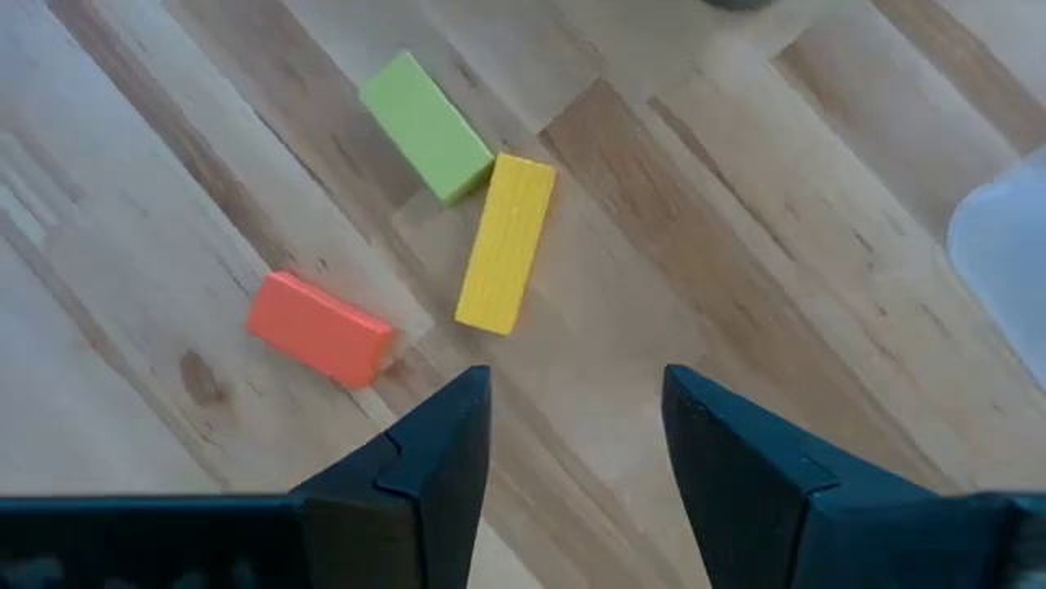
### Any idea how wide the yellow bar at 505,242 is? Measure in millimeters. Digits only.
26

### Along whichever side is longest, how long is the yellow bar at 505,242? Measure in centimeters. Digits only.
7.3

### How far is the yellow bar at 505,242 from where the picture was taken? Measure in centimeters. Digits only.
22.3

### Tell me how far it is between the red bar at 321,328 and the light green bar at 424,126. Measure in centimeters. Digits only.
9.9

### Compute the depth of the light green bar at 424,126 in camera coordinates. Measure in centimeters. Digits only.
22.4

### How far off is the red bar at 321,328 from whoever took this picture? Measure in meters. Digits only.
0.234

